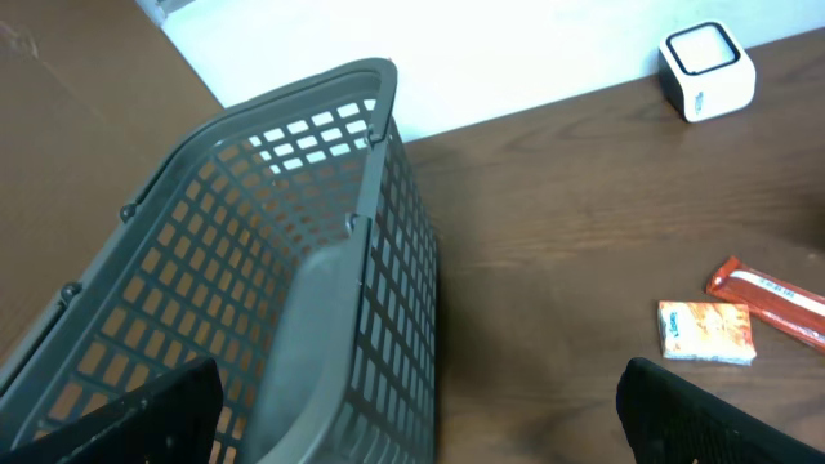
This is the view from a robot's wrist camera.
side shift to align with the reddish packet:
right 13.4 in
fingertip plane to the reddish packet:
9.6 in
